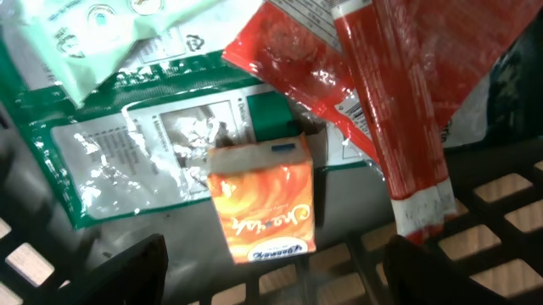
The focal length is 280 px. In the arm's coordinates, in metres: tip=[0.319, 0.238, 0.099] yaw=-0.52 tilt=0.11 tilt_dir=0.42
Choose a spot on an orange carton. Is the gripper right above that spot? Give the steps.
Orange carton: pixel (260, 176)
Where the gripper would land: (266, 193)
Gap right in the image ≈ -0.003 m
Gap up in the image ≈ 0.009 m
Image right, in the arm's axes = (cos(yaw), sin(yaw)) = (cos(-0.52), sin(-0.52)) = (0.868, -0.497)
Image up, in the arm's axes = (-sin(yaw), cos(yaw)) = (0.497, 0.868)
Move = gap right × image right + gap up × image up = -0.003 × (0.868, -0.497) + 0.009 × (0.497, 0.868) = (0.002, 0.009) m
Goal = tip + move = (0.319, 0.238) + (0.002, 0.009) = (0.321, 0.247) m
Distance to move = √(0.002² + 0.009²) = 0.009 m
Lined up (within 0.02 m)? 0.009 < 0.02, so yes
